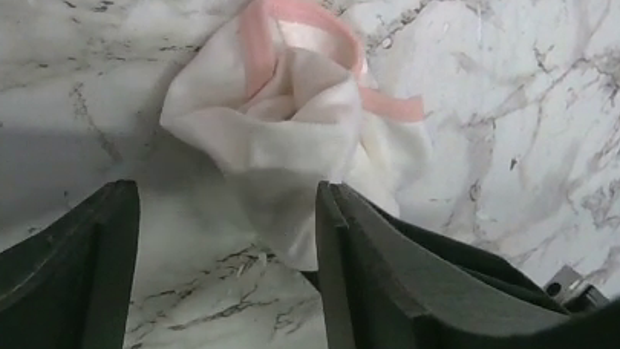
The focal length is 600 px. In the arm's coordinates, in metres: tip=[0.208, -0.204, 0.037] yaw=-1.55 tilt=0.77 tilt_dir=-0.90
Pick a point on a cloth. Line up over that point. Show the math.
Cloth: pixel (280, 101)
Going straight down, the gripper lands at: (168, 154)
Gap right in the picture ≈ 0.026 m
Gap up in the picture ≈ 0.015 m
Picture right, in the arm's axes = (cos(yaw), sin(yaw)) = (cos(-1.55), sin(-1.55)) = (0.021, -1.000)
Picture up, in the arm's axes = (-sin(yaw), cos(yaw)) = (1.000, 0.021)
Move = gap right × picture right + gap up × picture up = 0.026 × (0.021, -1.000) + 0.015 × (1.000, 0.021) = (0.016, -0.026) m
Goal = tip + move = (0.208, -0.204) + (0.016, -0.026) = (0.224, -0.230) m
Length of the move = √(0.016² + (-0.026)²) = 0.031 m
Already lined up (within 0.02 m)? 0.031 ≥ 0.02, so no
